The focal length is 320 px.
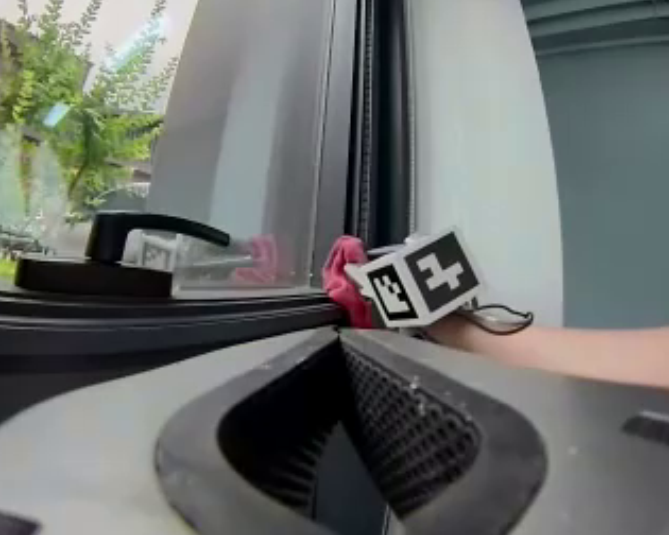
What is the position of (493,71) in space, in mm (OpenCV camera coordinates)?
(269, -307, 420)

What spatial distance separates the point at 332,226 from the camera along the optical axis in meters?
0.49

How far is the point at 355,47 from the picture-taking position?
1.540ft

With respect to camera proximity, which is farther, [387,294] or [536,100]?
[536,100]

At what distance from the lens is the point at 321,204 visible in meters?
0.50

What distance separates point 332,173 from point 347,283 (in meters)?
0.18

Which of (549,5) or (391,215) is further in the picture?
(549,5)

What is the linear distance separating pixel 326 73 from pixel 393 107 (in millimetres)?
146

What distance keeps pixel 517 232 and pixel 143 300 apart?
0.46 m

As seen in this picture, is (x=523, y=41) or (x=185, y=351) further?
(x=523, y=41)

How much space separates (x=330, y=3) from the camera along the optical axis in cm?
50.4

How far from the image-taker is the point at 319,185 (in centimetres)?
50.1

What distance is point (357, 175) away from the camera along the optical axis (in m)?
0.48

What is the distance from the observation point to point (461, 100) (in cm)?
45.3

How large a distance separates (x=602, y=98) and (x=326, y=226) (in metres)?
2.47

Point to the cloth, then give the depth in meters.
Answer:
[336,266], 0.451 meters

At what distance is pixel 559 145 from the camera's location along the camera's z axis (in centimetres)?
184.2

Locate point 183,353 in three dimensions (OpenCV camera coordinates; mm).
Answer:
(-111, 68, 235)
